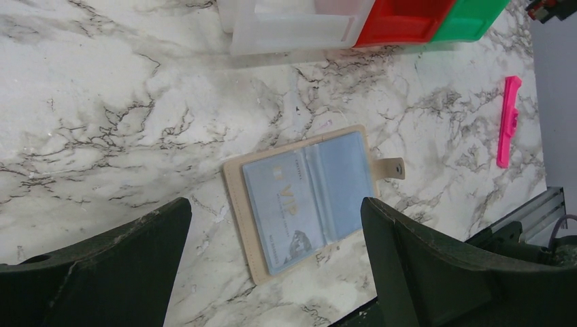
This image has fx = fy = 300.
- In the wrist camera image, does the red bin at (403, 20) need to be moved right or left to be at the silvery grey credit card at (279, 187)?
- Left.
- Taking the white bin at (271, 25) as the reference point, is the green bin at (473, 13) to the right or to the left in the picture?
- Right.
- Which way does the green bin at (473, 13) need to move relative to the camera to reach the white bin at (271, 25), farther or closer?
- Closer.
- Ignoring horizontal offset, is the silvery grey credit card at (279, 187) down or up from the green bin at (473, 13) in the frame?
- Down.
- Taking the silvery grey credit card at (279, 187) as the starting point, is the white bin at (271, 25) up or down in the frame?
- Up.
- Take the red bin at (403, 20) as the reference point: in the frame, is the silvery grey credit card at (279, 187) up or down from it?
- Down.
